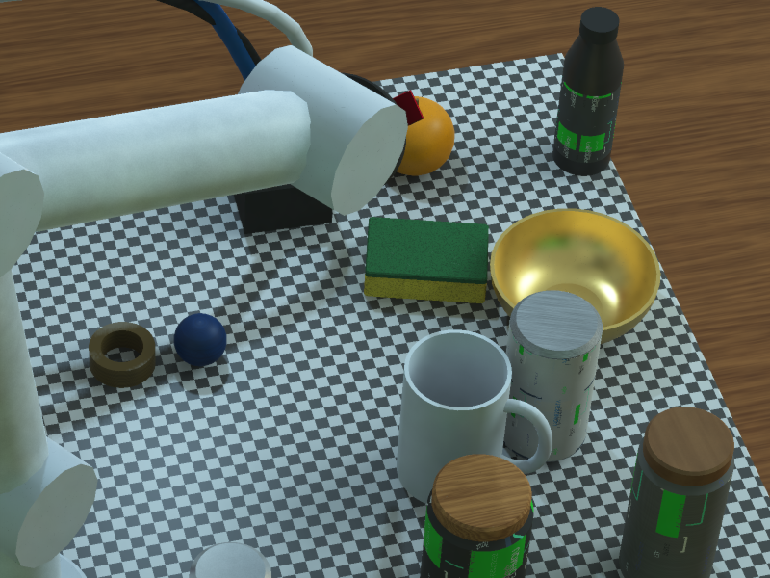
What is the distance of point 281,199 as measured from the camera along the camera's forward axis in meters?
2.17

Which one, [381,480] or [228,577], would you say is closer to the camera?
[228,577]

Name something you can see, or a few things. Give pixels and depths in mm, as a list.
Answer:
- jar [477,520]: 1855 mm

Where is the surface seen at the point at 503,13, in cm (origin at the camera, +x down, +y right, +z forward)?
(-37.8, 16.4, 382.4)

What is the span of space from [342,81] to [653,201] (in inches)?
74.88

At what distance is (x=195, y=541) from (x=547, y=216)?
0.39 meters

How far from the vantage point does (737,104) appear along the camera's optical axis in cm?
372.1

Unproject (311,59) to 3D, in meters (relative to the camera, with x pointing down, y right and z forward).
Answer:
(-0.144, -0.046, 1.738)

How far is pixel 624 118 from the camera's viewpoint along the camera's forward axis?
3.69 m

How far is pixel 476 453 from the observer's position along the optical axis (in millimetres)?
1967

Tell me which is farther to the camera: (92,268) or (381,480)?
(92,268)

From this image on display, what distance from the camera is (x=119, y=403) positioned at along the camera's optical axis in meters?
2.06

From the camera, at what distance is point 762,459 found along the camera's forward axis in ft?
10.82

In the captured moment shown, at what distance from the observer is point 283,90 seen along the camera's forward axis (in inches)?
67.47

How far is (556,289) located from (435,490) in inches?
13.03

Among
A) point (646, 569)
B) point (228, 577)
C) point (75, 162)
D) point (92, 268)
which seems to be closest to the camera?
point (75, 162)

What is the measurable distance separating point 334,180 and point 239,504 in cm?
38.2

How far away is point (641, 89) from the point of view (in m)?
3.73
